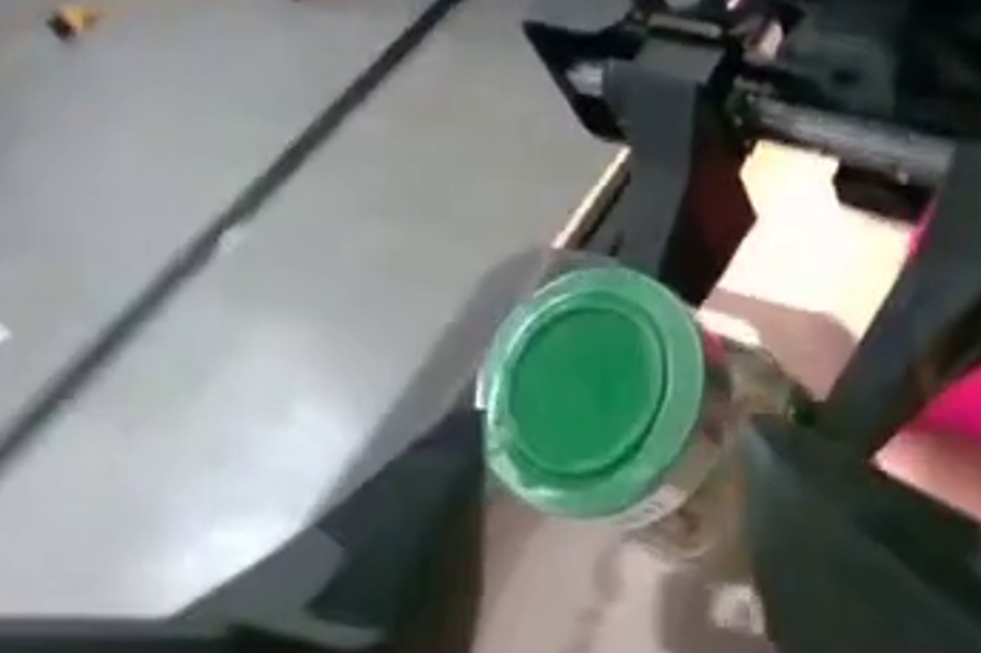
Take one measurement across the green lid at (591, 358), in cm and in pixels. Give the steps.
True span: about 3.3 cm
Opposite edges: (591, 269), (591, 514)
Span in the image = 514 - 269 = 245 px
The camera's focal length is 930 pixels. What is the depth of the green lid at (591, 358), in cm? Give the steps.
Distance = focal length * true span / span in the image = 930 * 3.3 / 245 = 12.5 cm
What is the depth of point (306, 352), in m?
1.706
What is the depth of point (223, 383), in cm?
169.6
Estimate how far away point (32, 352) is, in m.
1.850
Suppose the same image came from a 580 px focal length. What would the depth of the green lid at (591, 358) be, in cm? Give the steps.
Distance = focal length * true span / span in the image = 580 * 3.3 / 245 = 7.8 cm
